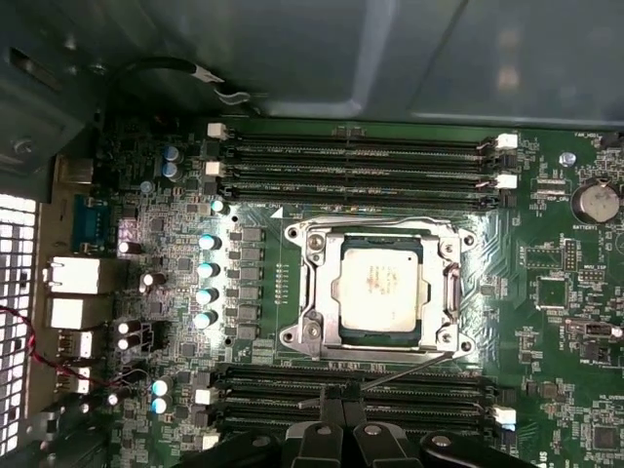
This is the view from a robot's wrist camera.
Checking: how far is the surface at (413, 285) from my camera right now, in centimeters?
around 19.8 centimeters

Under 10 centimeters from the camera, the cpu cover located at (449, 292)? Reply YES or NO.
NO

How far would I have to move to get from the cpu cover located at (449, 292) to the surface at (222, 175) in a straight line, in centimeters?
around 13.1 centimeters

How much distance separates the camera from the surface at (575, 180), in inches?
around 8.1 inches

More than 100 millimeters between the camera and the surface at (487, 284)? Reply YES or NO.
YES

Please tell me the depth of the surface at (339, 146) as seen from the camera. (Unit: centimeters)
around 20.8 centimeters

